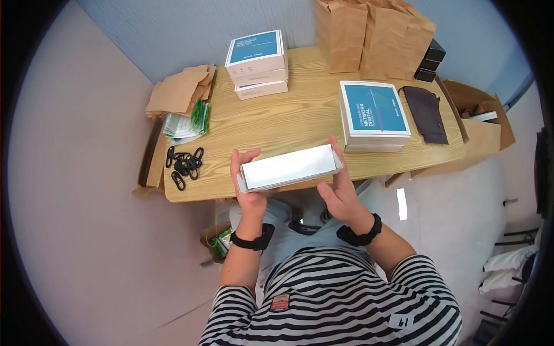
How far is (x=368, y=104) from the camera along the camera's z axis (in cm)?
39.3

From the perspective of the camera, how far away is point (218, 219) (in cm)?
127.6

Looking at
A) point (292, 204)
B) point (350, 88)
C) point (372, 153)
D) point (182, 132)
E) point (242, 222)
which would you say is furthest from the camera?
point (292, 204)

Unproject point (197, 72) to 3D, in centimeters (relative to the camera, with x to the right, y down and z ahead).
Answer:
(-35.4, -43.6, 61.8)

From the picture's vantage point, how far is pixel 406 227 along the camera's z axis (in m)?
1.085

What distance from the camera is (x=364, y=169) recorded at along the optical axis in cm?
47.0

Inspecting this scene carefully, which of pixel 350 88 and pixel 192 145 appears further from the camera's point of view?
pixel 192 145

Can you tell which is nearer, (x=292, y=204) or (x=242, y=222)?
(x=242, y=222)

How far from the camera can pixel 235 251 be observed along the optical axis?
1.232 feet

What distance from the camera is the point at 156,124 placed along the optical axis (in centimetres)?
62.9

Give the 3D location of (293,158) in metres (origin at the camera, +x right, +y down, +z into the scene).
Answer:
(0.024, -0.026, 0.316)

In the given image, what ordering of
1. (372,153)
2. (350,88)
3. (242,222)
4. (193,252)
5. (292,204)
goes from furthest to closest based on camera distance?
(292,204), (193,252), (372,153), (350,88), (242,222)

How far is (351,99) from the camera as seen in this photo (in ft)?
1.324

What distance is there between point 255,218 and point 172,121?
49.8cm

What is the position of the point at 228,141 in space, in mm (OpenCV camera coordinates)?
(-161, -101, 542)

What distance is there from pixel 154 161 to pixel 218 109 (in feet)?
1.112

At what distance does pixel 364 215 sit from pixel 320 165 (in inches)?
5.75

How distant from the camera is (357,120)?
0.387 meters

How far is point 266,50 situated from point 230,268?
1.949 ft

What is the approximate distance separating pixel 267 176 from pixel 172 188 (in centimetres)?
41.3

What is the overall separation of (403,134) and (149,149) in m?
0.916

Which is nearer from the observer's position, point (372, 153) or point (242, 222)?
point (242, 222)

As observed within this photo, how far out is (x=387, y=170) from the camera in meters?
0.458
